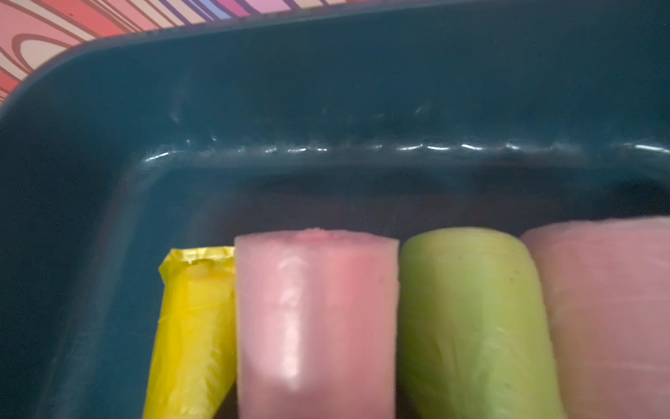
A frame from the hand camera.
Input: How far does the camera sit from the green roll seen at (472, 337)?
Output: 85 mm, roughly.
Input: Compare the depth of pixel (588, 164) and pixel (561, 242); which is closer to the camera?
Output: Pixel (561, 242) is nearer the lens.
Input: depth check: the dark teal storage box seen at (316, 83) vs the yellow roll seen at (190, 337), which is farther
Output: Looks like the dark teal storage box.
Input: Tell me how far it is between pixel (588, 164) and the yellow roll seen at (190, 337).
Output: Estimated: 206 mm.
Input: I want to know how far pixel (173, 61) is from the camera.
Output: It's 125 mm away.
